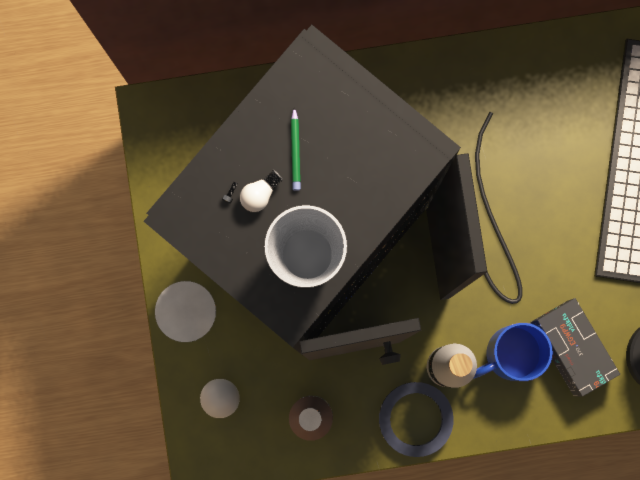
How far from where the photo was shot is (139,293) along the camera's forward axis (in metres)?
2.785

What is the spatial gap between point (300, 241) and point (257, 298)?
0.259ft

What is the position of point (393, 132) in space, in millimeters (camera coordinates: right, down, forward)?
(82, -120, 1596)

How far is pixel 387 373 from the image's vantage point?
2.094 metres

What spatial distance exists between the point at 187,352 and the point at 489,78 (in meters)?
0.606

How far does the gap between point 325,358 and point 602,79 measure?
1.921 ft

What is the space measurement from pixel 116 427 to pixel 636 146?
1189mm

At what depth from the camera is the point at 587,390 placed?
2.014 m

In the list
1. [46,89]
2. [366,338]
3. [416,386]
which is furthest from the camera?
[46,89]

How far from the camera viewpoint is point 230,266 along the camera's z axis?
158.3 cm

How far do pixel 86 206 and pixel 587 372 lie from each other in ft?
3.853

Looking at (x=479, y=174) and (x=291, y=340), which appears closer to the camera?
(x=291, y=340)

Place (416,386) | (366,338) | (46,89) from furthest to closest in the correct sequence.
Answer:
(46,89) → (416,386) → (366,338)

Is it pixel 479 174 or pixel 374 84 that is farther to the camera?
pixel 479 174

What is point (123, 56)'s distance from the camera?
7.289 ft

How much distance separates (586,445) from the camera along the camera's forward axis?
2.748m

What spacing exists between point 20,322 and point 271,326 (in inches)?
51.92

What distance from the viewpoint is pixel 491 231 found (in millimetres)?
2113

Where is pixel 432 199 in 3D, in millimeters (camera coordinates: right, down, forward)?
(156, -56, 1980)

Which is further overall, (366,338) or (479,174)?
(479,174)

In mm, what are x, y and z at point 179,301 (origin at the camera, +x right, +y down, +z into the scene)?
(-207, 90, 2103)

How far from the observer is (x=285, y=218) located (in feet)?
4.912

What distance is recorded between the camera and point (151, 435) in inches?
108.58
